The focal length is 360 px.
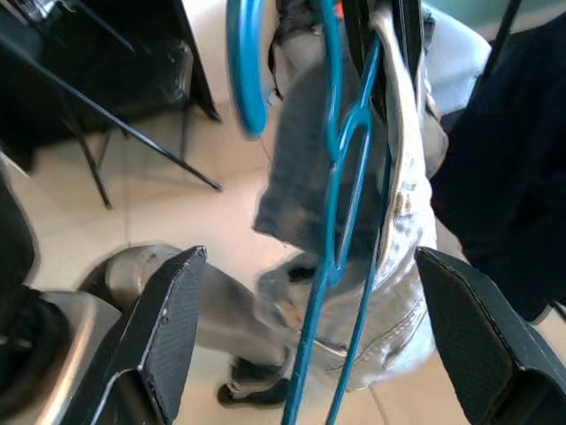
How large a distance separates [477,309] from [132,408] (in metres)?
0.074

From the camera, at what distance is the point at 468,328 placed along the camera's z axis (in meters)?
0.082

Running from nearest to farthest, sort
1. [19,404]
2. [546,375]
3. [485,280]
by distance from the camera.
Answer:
[546,375] → [485,280] → [19,404]

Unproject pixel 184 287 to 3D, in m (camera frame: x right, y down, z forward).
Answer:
(-0.026, 0.021, 0.092)

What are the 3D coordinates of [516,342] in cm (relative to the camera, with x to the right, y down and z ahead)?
(4.4, 2.6, 6.9)

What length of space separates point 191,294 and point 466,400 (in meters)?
0.072

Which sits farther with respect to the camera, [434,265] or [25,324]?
[25,324]

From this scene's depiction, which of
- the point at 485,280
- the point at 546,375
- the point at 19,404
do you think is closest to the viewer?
the point at 546,375

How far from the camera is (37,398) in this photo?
0.726ft

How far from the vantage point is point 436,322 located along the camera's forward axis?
0.326 ft

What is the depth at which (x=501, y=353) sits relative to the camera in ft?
0.227

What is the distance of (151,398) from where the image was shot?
69mm

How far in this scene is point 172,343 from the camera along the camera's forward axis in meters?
0.079

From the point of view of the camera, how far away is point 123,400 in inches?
2.57

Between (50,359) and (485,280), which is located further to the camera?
(50,359)

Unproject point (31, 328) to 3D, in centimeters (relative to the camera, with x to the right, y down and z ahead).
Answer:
(-16.8, 8.1, 23.4)

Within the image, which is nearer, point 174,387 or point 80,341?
point 174,387

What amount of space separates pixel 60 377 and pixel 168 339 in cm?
21.2

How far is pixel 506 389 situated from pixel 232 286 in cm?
37.7

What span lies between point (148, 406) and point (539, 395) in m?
0.073

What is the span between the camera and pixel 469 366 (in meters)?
0.081

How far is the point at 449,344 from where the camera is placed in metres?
0.091
